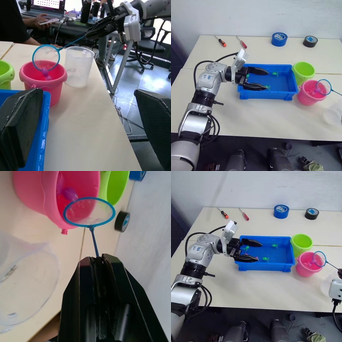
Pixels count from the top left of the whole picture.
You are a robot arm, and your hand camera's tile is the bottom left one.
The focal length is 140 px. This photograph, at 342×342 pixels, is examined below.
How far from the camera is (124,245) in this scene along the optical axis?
31.63 inches

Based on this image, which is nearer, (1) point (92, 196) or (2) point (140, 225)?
(1) point (92, 196)

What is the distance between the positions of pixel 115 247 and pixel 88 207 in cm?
63.6

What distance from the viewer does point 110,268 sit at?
2.72 inches

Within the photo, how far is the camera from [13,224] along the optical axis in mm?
213

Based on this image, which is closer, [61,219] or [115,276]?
[115,276]

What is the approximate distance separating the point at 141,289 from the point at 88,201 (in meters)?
0.162

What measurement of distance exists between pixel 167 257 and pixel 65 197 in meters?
0.685

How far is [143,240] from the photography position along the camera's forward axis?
0.750 m

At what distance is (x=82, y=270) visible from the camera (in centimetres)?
7.0

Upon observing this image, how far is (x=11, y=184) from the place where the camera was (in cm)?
18.6

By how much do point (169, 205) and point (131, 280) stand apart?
71.9 cm

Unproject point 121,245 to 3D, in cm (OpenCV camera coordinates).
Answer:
(21.0, -6.3, 80.9)

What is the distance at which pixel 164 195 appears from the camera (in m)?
0.628

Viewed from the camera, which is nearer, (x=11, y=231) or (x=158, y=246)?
(x=11, y=231)

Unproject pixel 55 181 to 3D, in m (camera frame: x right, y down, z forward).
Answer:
(-0.031, -0.078, 0.142)

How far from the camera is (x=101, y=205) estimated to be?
7.69 inches

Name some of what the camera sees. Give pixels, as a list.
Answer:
- wide clear plastic cup (15, 281)
